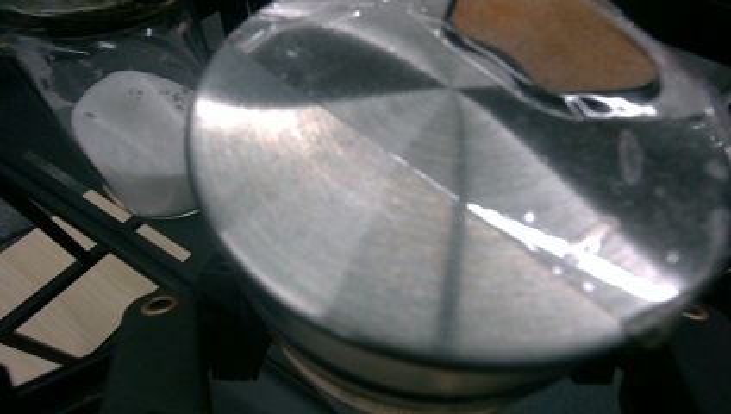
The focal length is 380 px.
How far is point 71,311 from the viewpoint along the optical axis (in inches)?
16.62

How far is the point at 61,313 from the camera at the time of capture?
420mm

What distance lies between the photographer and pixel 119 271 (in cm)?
45.6

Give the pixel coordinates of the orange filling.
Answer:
(552,43)

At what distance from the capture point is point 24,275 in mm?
449
